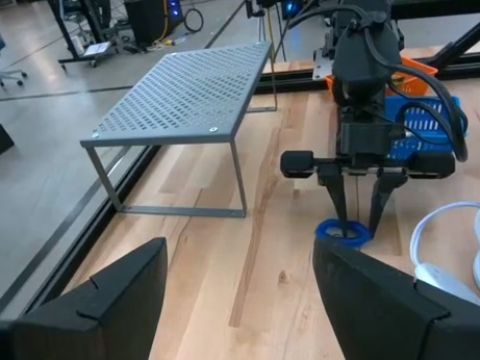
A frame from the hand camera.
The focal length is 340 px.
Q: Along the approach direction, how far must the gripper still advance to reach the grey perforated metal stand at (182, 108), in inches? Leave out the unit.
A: 14.9
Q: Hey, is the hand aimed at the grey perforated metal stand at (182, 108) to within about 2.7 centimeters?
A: No
